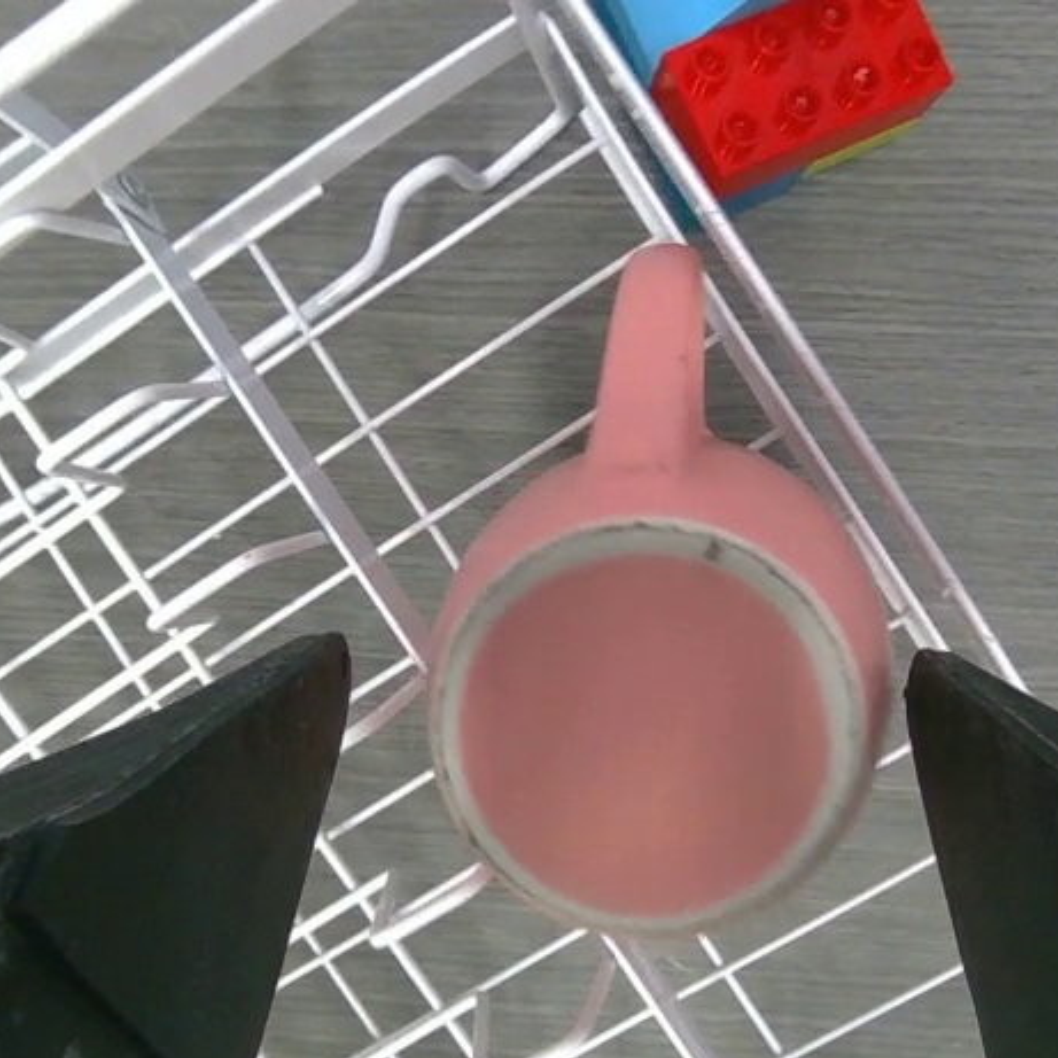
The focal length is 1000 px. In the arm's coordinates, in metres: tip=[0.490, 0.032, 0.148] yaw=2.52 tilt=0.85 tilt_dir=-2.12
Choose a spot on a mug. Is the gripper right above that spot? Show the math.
Mug: at (657, 689)
Where the gripper would land: (618, 666)
Gap right in the image ≈ 0.007 m
Gap up in the image ≈ 0.002 m
Image right, in the arm's axes = (cos(yaw), sin(yaw)) = (cos(2.52), sin(2.52)) = (-0.813, 0.582)
Image up, in the arm's axes = (-sin(yaw), cos(yaw)) = (-0.582, -0.813)
Move = gap right × image right + gap up × image up = 0.007 × (-0.813, 0.582) + 0.002 × (-0.582, -0.813) = (-0.007, 0.002) m
New position = tip + move = (0.490, 0.032) + (-0.007, 0.002) = (0.483, 0.034) m
Distance to move = √((-0.007)² + 0.002²) = 0.007 m
Lined up (within 0.02 m)? 0.007 < 0.02, so yes
